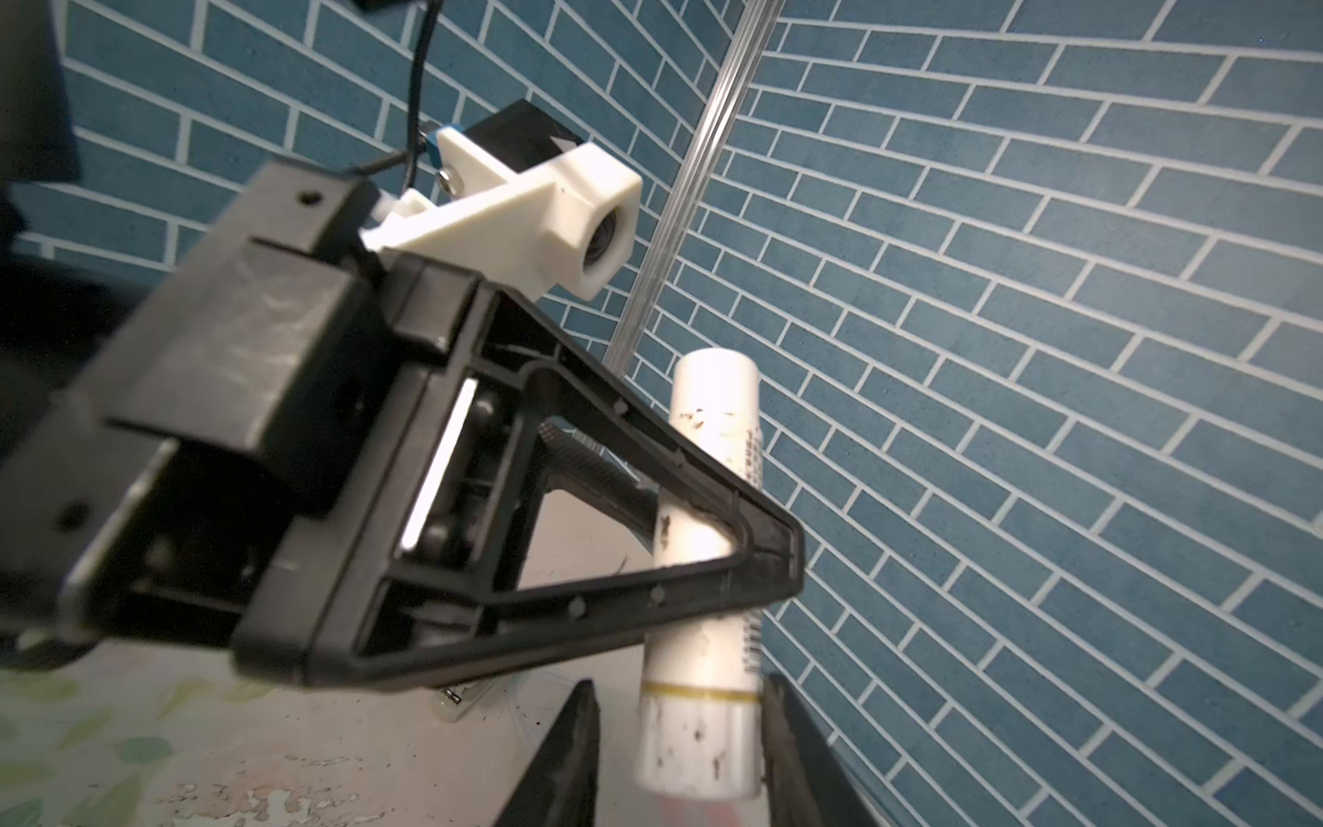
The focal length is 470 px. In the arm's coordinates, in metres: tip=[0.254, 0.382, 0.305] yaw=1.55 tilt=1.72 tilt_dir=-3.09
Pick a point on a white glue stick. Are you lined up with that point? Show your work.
White glue stick: pixel (700, 745)
Going straight down, the gripper lands at: (667, 700)
Gap right in the image ≈ 0.004 m
Gap up in the image ≈ -0.011 m
Image right, in the arm's axes = (cos(yaw), sin(yaw)) = (cos(1.55), sin(1.55)) = (0.021, 1.000)
Image up, in the arm's axes = (-sin(yaw), cos(yaw)) = (-1.000, 0.021)
Move = gap right × image right + gap up × image up = 0.004 × (0.021, 1.000) + (-0.011) × (-1.000, 0.021) = (0.011, 0.004) m
Target = tip + move = (0.254, 0.382) + (0.011, 0.004) = (0.265, 0.386) m
Length of the move = √(0.011² + 0.004²) = 0.012 m
Lined up (within 0.02 m)? 0.012 < 0.02, so yes
